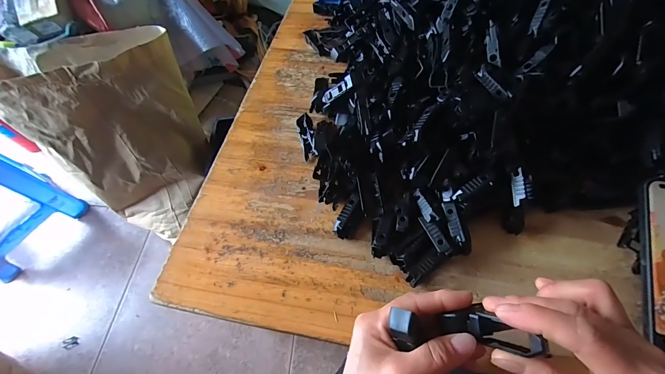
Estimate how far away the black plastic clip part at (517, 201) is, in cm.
31.4
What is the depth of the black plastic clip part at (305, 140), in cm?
40.0
